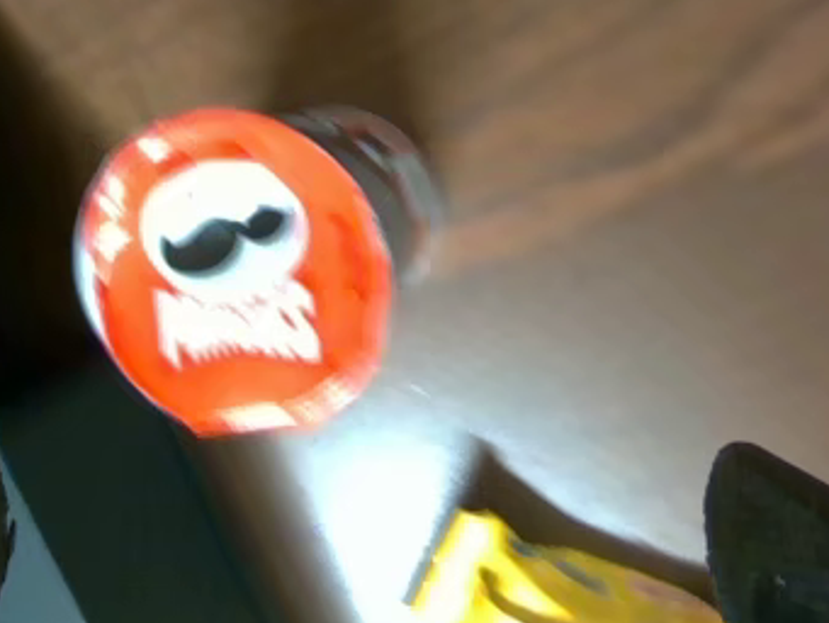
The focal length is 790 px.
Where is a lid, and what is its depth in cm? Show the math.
Pixel: (232, 256)
Opposite edges: (144, 134), (330, 413)
Span in pixels = √((330 − 144)² + (413 − 134)²) = 335 px
Physical span ≈ 7.1 cm
Distance from the camera = focal length × physical span ÷ span in pixels = 790 × 7.1 ÷ 335 = 16.7 cm
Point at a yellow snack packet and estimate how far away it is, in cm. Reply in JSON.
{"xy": [516, 599], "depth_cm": 25.4}
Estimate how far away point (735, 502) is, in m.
0.087
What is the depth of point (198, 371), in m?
0.174
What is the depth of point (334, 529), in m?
0.284
